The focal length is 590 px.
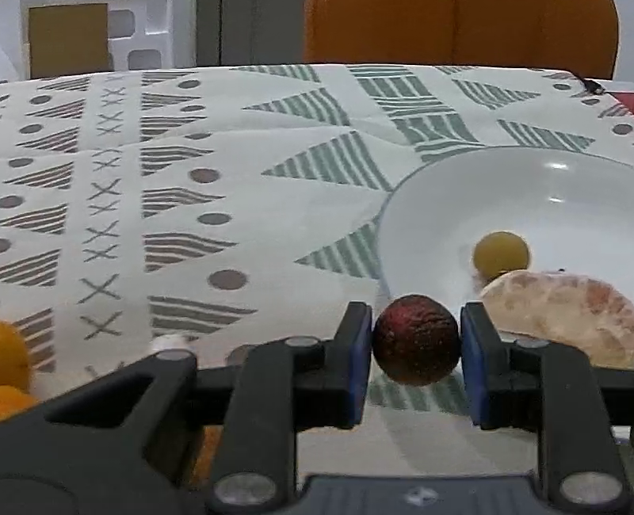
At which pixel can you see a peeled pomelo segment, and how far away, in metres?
(573, 318), 0.247 metres

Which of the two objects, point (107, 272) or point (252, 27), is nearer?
point (107, 272)

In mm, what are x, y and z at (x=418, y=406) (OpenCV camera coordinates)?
(40, 61, 233)

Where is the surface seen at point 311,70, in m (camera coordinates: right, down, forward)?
(-0.007, -0.158, 0.487)

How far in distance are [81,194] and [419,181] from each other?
19.8 centimetres

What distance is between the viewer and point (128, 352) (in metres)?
0.25

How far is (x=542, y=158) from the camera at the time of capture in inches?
12.69

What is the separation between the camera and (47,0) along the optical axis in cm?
140.7

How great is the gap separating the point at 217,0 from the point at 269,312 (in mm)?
1494

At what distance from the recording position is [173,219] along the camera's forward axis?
315 mm

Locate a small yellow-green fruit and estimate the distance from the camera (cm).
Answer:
[502, 254], 27.7 cm

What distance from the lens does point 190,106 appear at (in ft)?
1.39

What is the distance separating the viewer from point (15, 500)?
0.06 m

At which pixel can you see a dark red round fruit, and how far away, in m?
(416,339), 0.136 m

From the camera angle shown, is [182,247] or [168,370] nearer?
[168,370]

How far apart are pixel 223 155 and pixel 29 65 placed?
1438mm

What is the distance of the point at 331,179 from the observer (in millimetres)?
354

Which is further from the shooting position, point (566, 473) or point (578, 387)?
point (578, 387)

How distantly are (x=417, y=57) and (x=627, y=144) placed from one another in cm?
37.9

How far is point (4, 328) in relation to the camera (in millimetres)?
216
